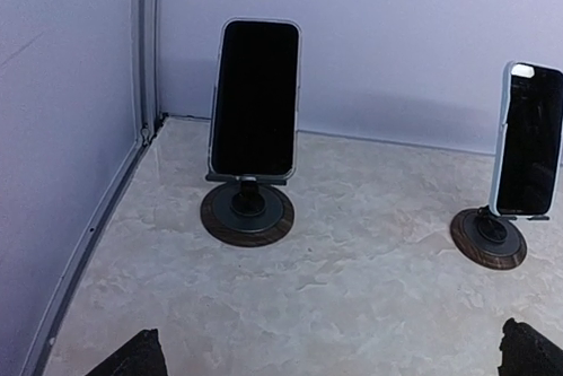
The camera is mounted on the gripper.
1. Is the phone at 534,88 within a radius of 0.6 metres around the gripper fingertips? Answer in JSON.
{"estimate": true}
